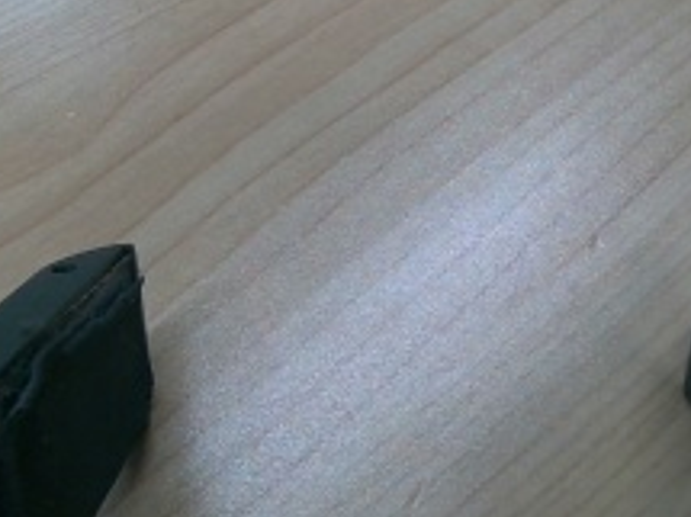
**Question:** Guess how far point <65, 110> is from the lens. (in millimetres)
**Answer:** 128 millimetres

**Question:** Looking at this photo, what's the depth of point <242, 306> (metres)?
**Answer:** 0.110 metres

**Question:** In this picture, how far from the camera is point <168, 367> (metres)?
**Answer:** 0.105 metres

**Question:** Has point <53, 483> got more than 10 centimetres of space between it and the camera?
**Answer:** nope

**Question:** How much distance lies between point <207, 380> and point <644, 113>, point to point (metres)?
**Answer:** 0.090 metres

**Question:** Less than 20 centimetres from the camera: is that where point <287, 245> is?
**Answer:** yep

